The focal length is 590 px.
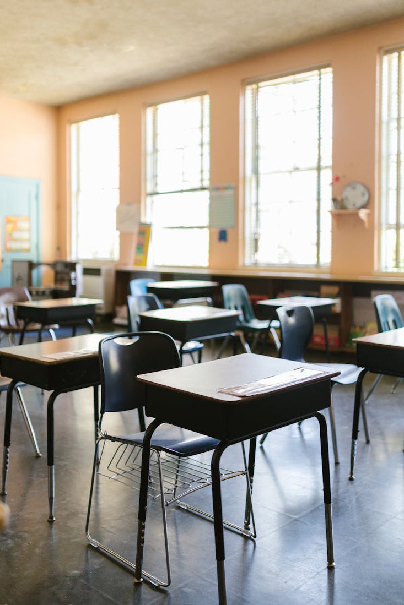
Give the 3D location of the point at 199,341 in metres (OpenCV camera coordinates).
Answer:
(-0.02, 0.30, 4.54)

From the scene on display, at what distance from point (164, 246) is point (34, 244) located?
2.65 meters

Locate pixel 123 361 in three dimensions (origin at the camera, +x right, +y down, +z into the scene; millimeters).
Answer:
(-350, 262, 2633)

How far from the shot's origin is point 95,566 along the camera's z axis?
2.34 metres

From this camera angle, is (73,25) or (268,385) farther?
(73,25)

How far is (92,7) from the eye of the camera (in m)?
6.07

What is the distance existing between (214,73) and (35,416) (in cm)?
553

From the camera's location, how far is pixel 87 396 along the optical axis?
5.07 meters

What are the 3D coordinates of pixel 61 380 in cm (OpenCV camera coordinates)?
(-67, 37, 283)

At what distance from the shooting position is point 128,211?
9.31m

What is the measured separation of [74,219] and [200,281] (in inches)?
138

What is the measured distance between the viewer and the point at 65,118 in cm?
1034

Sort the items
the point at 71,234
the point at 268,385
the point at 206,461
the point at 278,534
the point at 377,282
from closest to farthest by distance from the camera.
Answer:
the point at 268,385 → the point at 278,534 → the point at 206,461 → the point at 377,282 → the point at 71,234

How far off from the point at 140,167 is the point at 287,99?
8.85 feet

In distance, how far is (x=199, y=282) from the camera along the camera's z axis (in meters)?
7.52

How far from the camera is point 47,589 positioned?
2174 mm

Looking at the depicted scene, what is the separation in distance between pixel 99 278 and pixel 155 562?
23.7ft

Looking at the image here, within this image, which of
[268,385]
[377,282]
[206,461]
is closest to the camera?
[268,385]

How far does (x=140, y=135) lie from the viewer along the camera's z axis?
908cm

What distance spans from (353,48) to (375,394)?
399 centimetres

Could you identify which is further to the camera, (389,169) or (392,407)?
(389,169)

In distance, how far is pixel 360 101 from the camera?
662 cm
